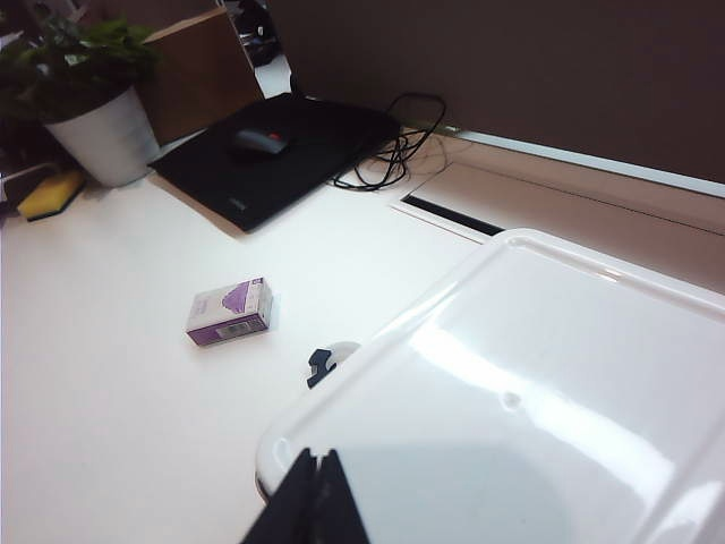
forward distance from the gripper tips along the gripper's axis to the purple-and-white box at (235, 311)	13.3 inches
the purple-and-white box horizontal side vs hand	left
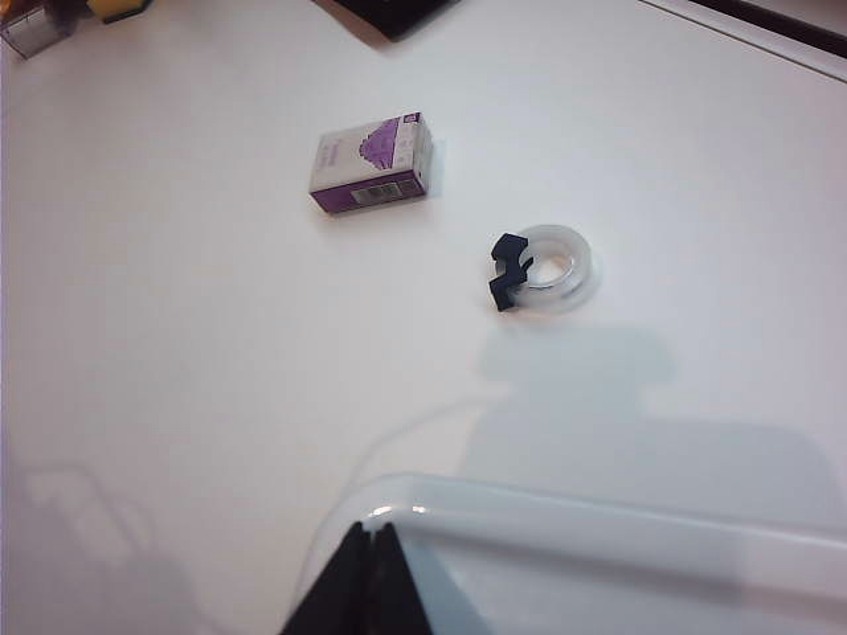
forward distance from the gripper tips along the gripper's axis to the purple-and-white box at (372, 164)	12.3 inches
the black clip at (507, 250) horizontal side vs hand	right
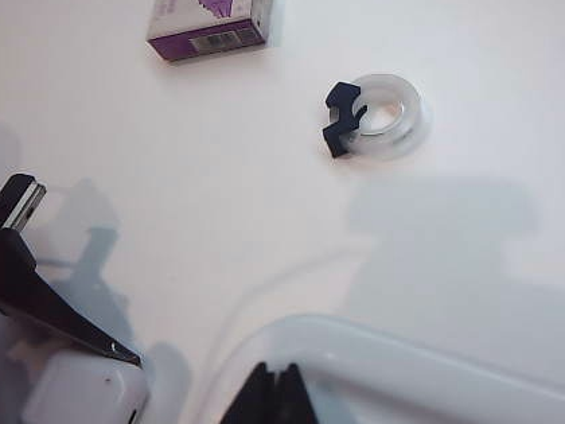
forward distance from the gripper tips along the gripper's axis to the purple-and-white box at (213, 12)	12.4 inches
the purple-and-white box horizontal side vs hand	left
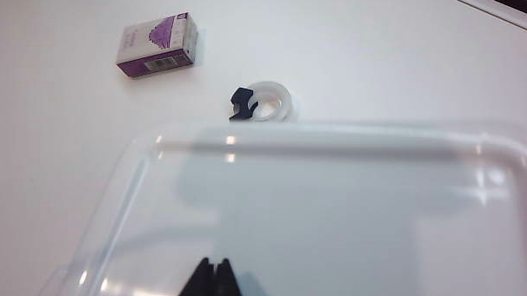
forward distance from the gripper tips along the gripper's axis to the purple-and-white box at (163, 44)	12.1 inches
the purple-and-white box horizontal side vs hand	left
